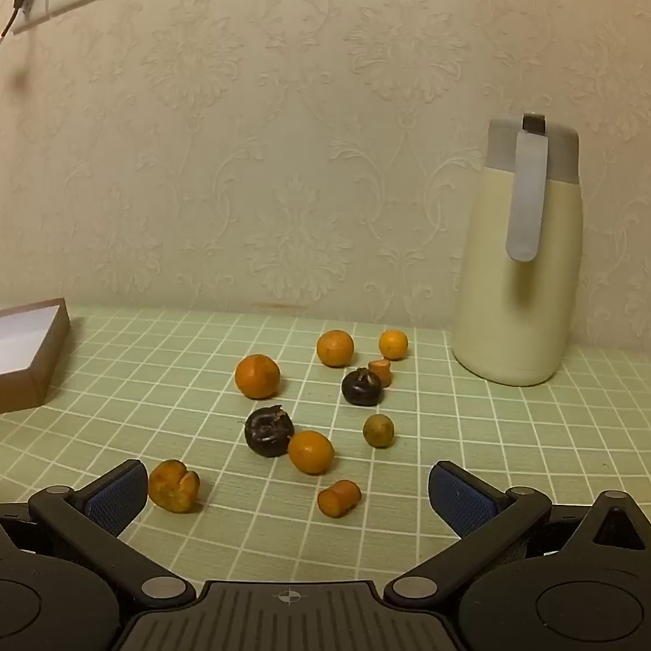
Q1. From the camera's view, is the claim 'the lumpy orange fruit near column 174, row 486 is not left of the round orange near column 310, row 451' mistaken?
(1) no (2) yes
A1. 2

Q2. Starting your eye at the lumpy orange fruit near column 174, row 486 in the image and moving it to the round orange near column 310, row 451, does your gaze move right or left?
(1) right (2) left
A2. 1

